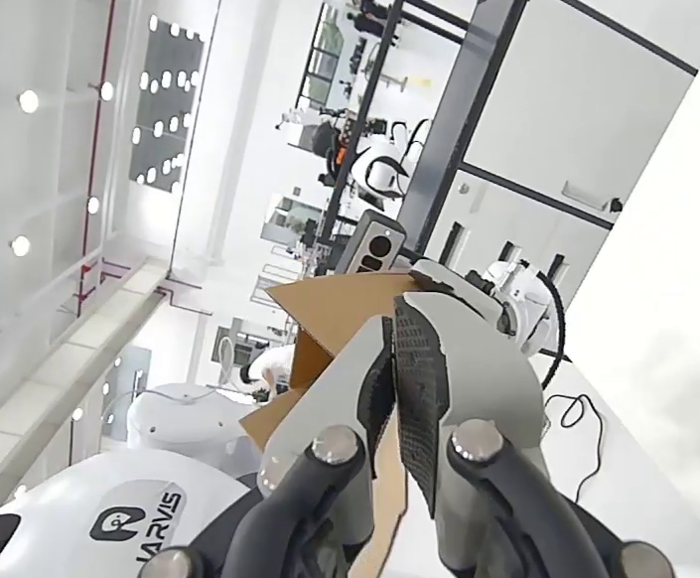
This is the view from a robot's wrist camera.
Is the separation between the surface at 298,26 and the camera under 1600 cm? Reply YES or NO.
YES.
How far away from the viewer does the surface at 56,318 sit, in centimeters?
661.7 cm.
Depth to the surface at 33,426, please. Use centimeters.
516.7 cm.
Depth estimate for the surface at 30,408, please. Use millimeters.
5360 mm.
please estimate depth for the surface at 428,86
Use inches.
200.8 in.
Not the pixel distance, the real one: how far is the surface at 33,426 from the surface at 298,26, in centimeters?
557.2 cm.
